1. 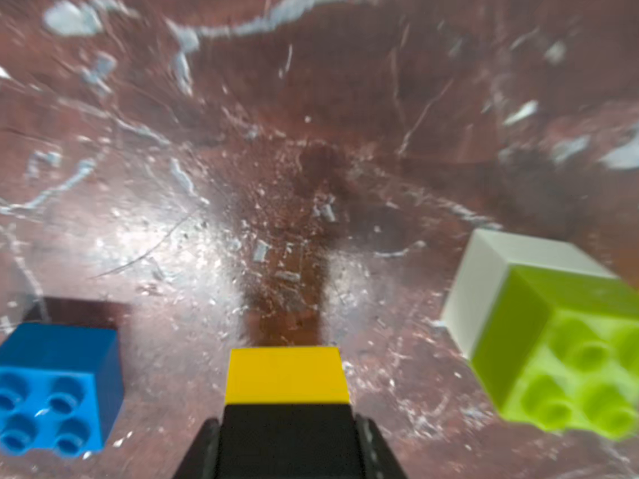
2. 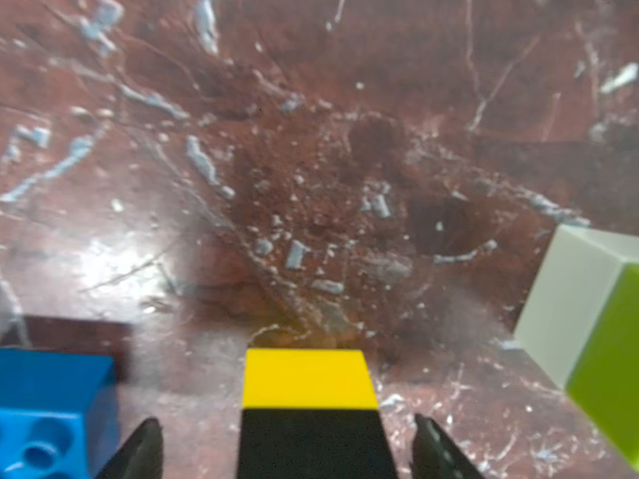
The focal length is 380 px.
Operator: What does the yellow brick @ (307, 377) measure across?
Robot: Something like 15mm.
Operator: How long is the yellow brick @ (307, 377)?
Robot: Looks like 30mm.
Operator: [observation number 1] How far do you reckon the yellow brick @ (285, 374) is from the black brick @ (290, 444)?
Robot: Straight line: 20mm.
